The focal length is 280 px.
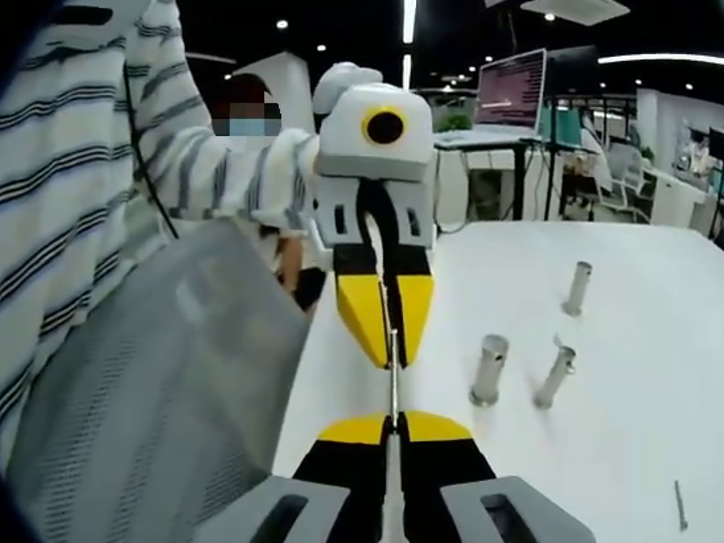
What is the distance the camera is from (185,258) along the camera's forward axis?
0.23 metres

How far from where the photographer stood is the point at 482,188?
2002 millimetres

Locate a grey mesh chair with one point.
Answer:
(151, 402)

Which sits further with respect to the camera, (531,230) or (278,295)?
(531,230)

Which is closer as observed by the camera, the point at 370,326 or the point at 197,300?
the point at 370,326

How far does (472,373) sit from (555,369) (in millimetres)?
82

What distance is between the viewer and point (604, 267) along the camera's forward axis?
0.33 meters

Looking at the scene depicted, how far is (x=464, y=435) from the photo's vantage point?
7.8 centimetres

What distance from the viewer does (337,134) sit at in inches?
6.30

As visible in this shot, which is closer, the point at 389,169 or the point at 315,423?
the point at 389,169

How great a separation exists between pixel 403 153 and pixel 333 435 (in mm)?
161

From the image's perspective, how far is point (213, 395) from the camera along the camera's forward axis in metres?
0.20

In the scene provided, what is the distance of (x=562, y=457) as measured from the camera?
0.432 feet

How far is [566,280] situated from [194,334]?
448 mm

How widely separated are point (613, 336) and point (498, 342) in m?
0.19

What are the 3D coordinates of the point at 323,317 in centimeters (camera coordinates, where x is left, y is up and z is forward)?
(4.7, -5.5, 33.1)

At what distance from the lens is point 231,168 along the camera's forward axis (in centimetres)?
28.5

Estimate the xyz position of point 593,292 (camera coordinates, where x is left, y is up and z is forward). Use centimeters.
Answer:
(-31.3, -2.4, 28.5)
